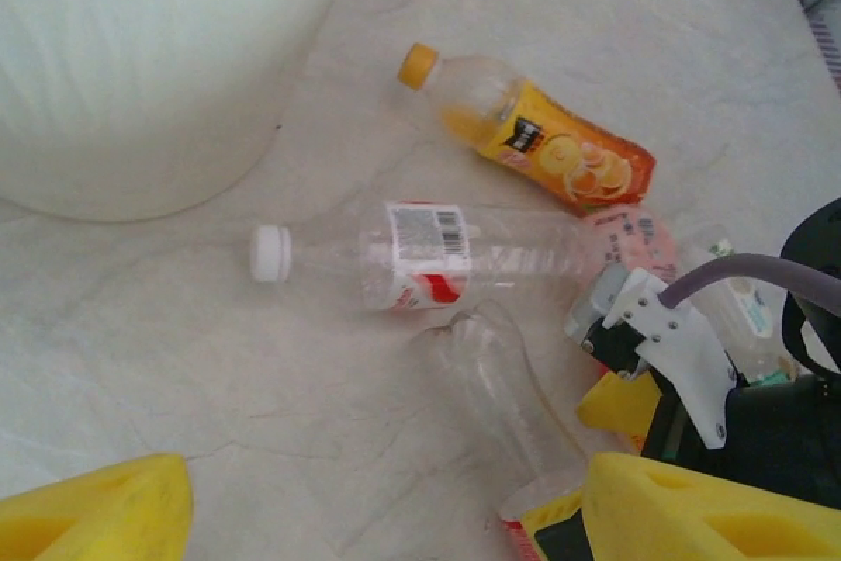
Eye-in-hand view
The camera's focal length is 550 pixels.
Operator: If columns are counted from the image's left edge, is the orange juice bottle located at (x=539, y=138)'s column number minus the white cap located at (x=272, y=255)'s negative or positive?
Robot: Positive
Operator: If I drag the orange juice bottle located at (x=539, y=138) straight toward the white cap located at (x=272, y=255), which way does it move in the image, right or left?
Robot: Left
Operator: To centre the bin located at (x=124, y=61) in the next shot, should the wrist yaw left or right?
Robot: Left
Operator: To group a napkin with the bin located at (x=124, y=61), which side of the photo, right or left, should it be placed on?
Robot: Left
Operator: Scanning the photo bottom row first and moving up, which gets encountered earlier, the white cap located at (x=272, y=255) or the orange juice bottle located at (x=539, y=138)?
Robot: The white cap
